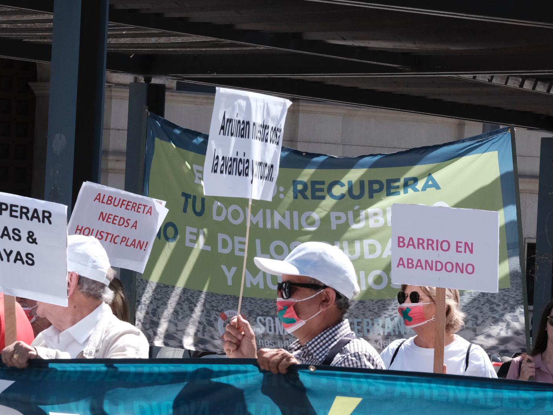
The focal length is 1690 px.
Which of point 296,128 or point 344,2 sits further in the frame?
point 296,128

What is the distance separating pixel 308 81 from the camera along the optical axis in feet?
53.4

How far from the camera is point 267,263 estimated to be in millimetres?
6372

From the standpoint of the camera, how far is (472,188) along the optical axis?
43.3ft

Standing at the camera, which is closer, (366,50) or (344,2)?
(344,2)

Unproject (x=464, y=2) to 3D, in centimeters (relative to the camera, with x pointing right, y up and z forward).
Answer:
(100, 109, 895)

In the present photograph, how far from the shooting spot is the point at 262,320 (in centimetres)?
1340

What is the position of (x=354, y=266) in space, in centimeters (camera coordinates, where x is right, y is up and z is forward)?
(63, -47, 1358)

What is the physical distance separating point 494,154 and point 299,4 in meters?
2.78

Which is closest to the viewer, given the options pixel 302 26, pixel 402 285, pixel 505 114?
pixel 402 285

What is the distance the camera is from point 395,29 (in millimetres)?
11807

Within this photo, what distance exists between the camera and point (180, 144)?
1361 cm

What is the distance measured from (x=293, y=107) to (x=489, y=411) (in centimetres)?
2178

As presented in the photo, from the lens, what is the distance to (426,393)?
541 centimetres

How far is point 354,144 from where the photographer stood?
93.0 ft

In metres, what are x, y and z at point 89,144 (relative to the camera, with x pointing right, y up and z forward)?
(-0.93, 0.32, 8.44)

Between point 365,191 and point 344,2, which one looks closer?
point 344,2

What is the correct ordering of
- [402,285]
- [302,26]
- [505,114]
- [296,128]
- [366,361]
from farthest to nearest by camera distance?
[296,128] > [505,114] > [302,26] > [402,285] > [366,361]

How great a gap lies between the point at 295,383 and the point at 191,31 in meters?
6.81

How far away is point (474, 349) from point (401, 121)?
21.2m

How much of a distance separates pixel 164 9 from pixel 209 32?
0.89 meters

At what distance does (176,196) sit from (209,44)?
4.45 feet

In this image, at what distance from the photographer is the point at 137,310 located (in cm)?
1307
